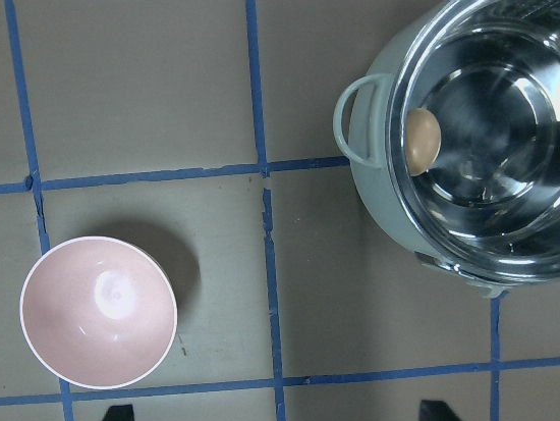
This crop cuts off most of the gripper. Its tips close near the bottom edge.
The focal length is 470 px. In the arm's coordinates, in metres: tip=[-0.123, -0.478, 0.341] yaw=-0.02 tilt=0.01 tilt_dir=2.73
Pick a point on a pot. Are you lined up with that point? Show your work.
Pot: at (477, 63)
Going straight down, the gripper lands at: (252, 264)
Gap right in the image ≈ 0.212 m
Gap up in the image ≈ 0.189 m
Image right, in the arm's axes = (cos(yaw), sin(yaw)) = (cos(-0.02), sin(-0.02)) = (1.000, -0.020)
Image up, in the arm's axes = (-sin(yaw), cos(yaw)) = (0.020, 1.000)
Move = gap right × image right + gap up × image up = 0.212 × (1.000, -0.020) + 0.189 × (0.020, 1.000) = (0.216, 0.185) m
Goal = tip + move = (-0.123, -0.478) + (0.216, 0.185) = (0.093, -0.293) m
Length of the move = √(0.216² + 0.185²) = 0.284 m
Lined up (within 0.02 m)? 0.284 ≥ 0.02, so no
